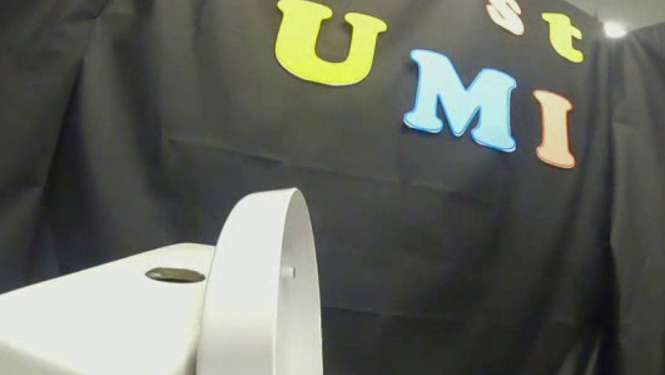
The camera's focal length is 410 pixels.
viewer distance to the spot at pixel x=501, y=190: 1146 mm
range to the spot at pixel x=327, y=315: 982 mm
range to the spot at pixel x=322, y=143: 1065 mm
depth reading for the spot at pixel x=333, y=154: 1064 mm
